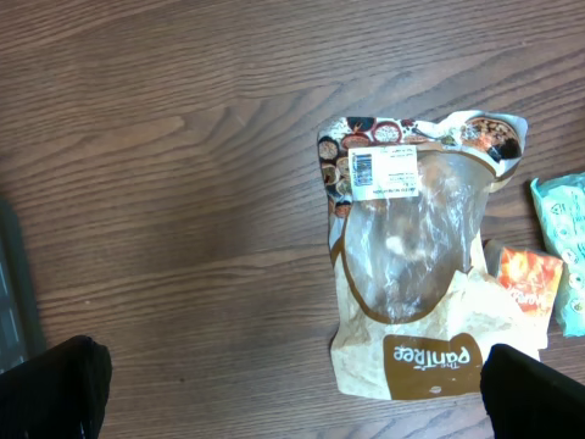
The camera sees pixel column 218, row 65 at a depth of 317 mm.
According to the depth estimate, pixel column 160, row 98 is 320 mm from the camera.
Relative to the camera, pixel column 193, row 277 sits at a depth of 330 mm.
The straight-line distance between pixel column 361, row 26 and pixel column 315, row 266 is 195 mm.
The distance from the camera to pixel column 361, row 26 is 312 mm.
